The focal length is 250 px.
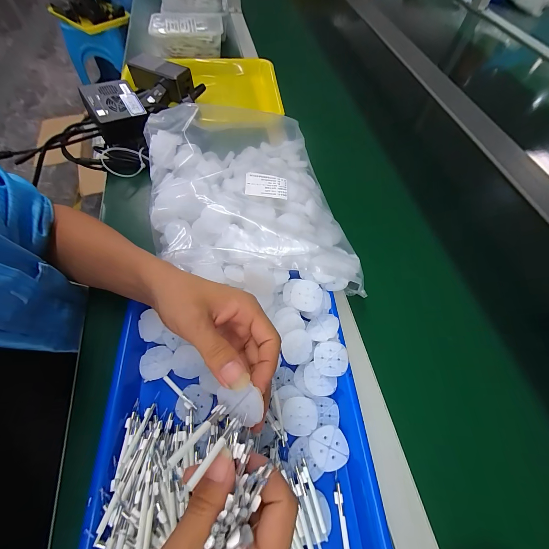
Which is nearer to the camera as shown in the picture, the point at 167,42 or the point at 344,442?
the point at 344,442

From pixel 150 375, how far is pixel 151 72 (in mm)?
600

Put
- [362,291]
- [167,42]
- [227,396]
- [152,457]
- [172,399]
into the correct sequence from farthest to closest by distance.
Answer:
[167,42] → [362,291] → [172,399] → [152,457] → [227,396]

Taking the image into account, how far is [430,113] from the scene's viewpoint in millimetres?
1107

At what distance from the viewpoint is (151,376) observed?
27.9cm

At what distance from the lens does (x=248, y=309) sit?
0.209m

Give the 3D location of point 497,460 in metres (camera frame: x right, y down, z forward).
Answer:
(0.416, 0.347, 0.470)

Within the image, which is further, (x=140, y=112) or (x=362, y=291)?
(x=140, y=112)

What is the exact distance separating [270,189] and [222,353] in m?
0.256

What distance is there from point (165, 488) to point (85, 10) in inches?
80.33

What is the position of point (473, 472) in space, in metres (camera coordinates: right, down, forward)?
(0.379, 0.378, 0.482)

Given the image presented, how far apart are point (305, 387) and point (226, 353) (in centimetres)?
12.9

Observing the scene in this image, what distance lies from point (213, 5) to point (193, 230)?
715 millimetres

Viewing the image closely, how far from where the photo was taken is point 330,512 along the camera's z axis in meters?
0.229

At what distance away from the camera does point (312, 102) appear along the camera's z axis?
1215 mm

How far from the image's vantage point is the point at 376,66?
3.678 ft

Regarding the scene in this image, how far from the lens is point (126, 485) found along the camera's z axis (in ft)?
0.708

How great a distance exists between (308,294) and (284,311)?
0.034 m

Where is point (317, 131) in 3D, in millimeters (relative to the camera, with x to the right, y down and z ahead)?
(235, -778, 1372)

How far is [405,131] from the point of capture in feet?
4.417

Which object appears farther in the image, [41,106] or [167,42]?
[41,106]

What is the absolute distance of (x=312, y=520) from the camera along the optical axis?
0.731 ft

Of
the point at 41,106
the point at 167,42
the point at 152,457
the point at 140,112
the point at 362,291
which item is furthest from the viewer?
the point at 41,106
